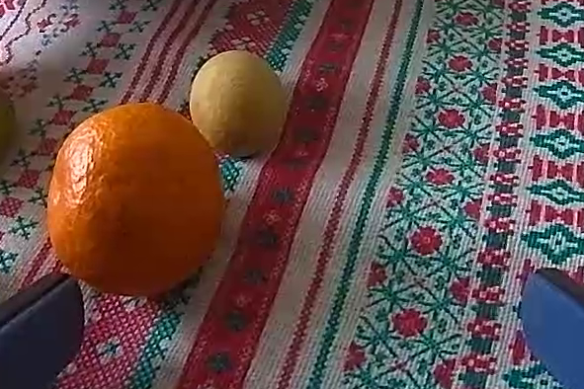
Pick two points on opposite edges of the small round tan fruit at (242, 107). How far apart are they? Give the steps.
Real span ≈ 2.7 cm
Endpoints: (206, 63), (274, 147)
Apparent span = √((274 − 206)² + (147 − 63)²) = 108 px
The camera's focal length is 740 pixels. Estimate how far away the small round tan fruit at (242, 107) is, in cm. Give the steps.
Distance from the camera = focal length × real span / apparent span = 740 × 2.7 / 108 = 18.5 cm
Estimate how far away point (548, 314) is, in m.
0.12
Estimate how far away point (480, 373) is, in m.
0.14
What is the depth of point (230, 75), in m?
0.18
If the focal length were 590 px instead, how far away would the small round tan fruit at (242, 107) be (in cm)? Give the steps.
Distance from the camera = focal length × real span / apparent span = 590 × 2.7 / 108 = 14.8 cm
